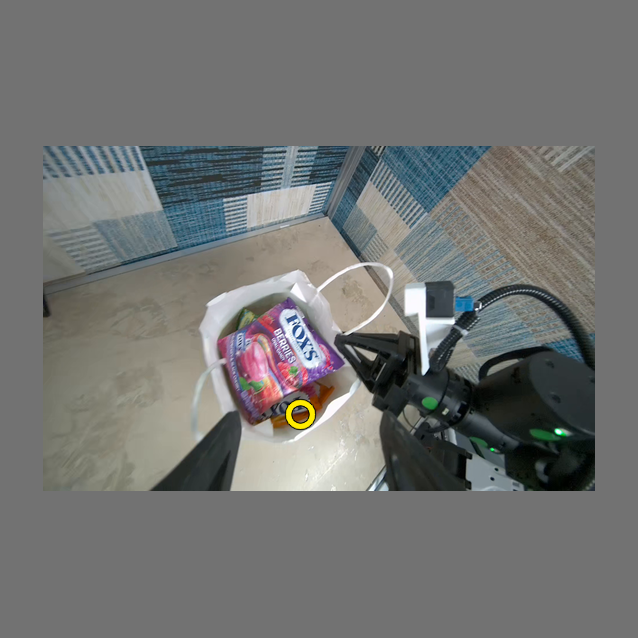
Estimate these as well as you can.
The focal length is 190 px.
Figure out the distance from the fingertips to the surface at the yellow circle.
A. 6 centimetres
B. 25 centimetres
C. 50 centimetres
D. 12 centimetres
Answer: B.
